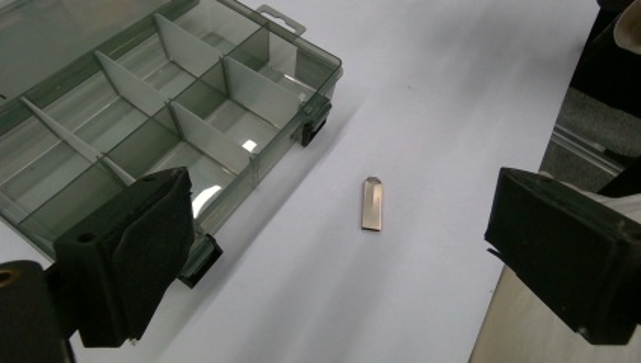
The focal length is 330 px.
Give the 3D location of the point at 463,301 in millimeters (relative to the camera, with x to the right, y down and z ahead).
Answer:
(89, 75, 204)

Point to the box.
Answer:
(153,114)

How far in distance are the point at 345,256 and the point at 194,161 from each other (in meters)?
0.120

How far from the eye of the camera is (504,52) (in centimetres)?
32.1

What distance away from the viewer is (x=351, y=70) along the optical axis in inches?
11.09

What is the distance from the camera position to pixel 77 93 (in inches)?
9.05

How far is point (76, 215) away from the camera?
0.180m

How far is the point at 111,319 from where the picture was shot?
0.202 feet

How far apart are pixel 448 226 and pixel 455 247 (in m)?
0.015

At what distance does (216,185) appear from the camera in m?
0.218

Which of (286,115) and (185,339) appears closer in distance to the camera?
(185,339)

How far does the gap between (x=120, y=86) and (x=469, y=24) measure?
32.4 cm

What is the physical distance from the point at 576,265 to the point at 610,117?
62.54 inches

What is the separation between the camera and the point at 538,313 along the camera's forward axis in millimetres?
205

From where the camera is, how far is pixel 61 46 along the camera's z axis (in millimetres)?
250

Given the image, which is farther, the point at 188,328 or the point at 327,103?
the point at 327,103

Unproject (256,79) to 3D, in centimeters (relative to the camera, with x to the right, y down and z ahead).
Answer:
(-4.2, -6.7, 21.4)

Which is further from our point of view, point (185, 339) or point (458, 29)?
point (458, 29)
